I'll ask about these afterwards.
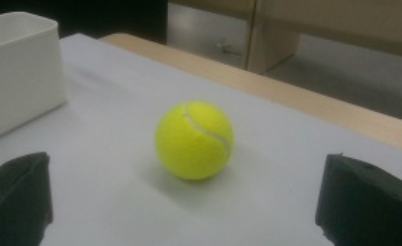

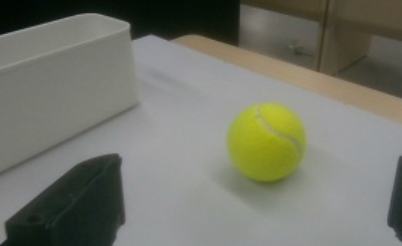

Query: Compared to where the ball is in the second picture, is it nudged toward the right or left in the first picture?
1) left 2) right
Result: 1
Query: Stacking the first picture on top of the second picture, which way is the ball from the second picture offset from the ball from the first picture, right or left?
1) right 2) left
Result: 1
